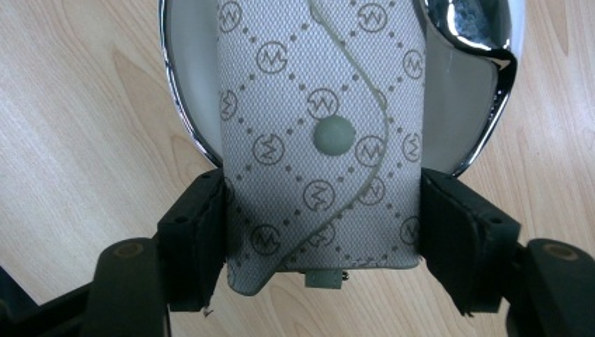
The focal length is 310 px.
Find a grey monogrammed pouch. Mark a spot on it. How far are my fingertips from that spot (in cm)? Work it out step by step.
Where the fingertips would meet: pixel (321, 186), depth ≈ 11.2 cm
Grey monogrammed pouch: pixel (319, 141), depth ≈ 8.1 cm
Ahead = object depth - fingertip depth = 8.1 - 11.2 = -3.1 cm
Right of the fingertips ≈ -0.3 cm
Down from the fingertips ≈ -1.4 cm
Distance = sqrt(ahead^2 + right^2 + down^2) = sqrt((-3.1)^2 + (-0.3)^2 + (-1.4)^2) = 3.4 cm
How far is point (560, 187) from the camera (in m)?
0.251
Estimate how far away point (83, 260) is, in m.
0.194
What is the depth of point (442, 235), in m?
0.079
